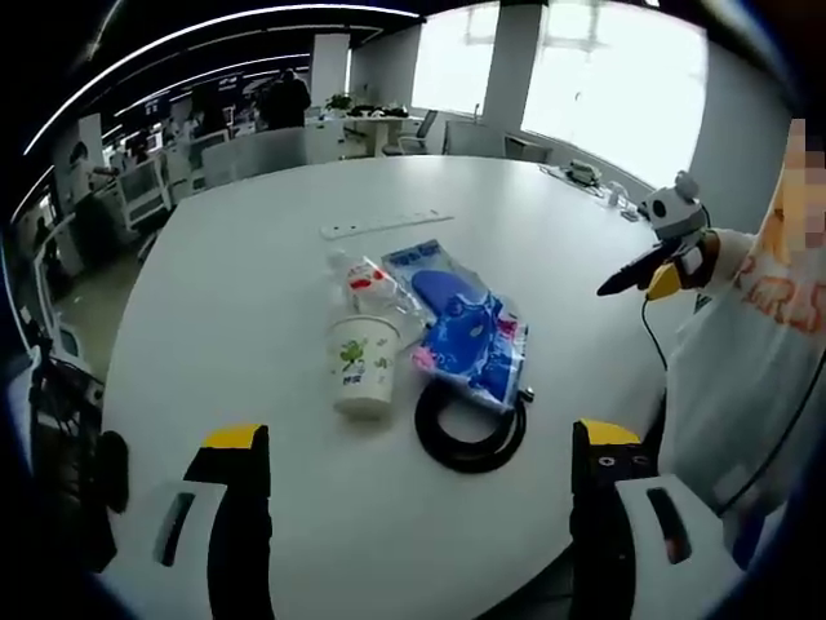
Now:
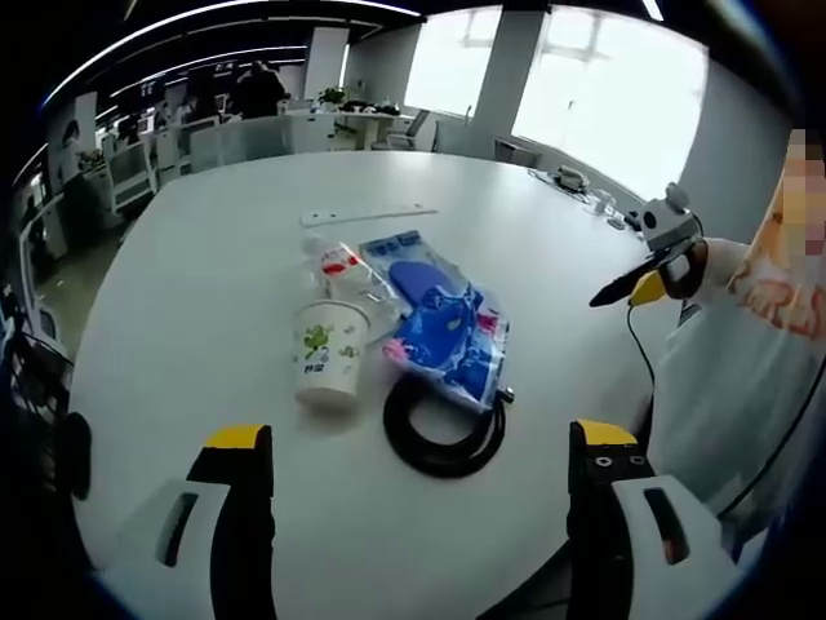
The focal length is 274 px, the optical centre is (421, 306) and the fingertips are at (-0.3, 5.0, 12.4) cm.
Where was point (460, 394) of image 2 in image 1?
[484, 396]
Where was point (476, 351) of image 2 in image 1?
[498, 355]
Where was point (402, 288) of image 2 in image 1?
[425, 297]
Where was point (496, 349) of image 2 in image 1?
[516, 352]
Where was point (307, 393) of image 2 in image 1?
[346, 403]
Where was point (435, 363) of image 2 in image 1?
[460, 369]
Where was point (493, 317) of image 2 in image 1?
[513, 321]
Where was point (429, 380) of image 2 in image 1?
[455, 385]
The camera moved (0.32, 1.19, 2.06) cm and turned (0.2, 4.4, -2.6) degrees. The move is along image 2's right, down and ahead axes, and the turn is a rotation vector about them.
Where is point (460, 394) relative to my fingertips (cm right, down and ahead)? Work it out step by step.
Same point in image 1: (484, 396)
Lens distortion: small
Without the rotation = (484, 396) rotated by (-0.2, -4.4, 2.6) degrees = (458, 398)
Disparity in y = 398 - 394 = 4 px, too small to triangulate
Estimated depth ≈ 21.1 cm
Right of the camera ≈ 3.2 cm
Down from the camera ≈ 7.0 cm
Offset = (right, down, depth) - fingertips = (3.2, 7.0, 21.1) - (-0.3, 5.0, 12.4) = (3.5, 2.0, 8.7) cm
Between the fingers? no
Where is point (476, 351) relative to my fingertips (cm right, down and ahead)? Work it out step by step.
Same point in image 1: (498, 355)
Lens distortion: small
Without the rotation = (498, 355) rotated by (-0.2, -4.4, 2.6) degrees = (474, 358)
Disparity in y = 358 - 351 = 7 px, too small to triangulate
Estimated depth ≈ 26.5 cm
Right of the camera ≈ 5.5 cm
Down from the camera ≈ 4.5 cm
Offset = (right, down, depth) - fingertips = (5.5, 4.5, 26.5) - (-0.3, 5.0, 12.4) = (5.8, -0.5, 14.1) cm
Between the fingers? no
